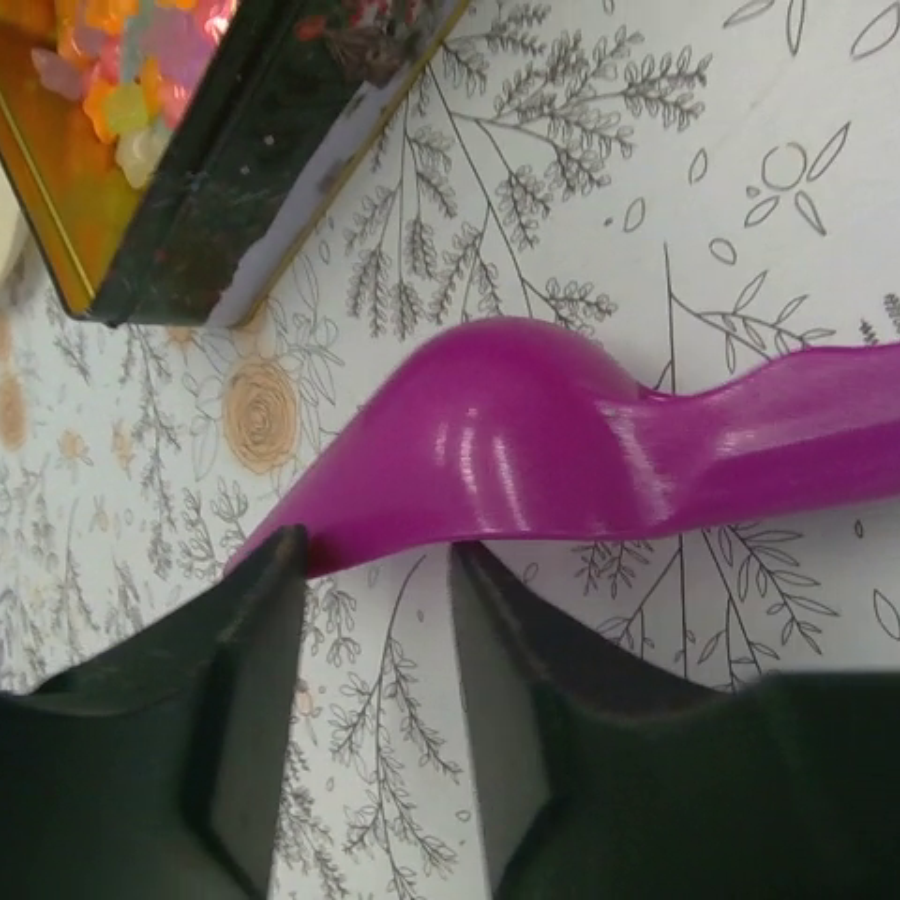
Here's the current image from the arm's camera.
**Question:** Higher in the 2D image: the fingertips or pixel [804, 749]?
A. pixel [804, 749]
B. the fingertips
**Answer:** B

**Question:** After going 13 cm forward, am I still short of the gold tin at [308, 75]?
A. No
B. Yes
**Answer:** A

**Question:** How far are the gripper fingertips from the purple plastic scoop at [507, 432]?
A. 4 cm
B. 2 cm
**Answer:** A

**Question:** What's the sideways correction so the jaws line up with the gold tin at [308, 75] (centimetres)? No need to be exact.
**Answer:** Left: 2 cm.

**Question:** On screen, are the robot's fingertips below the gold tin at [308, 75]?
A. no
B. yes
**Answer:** B

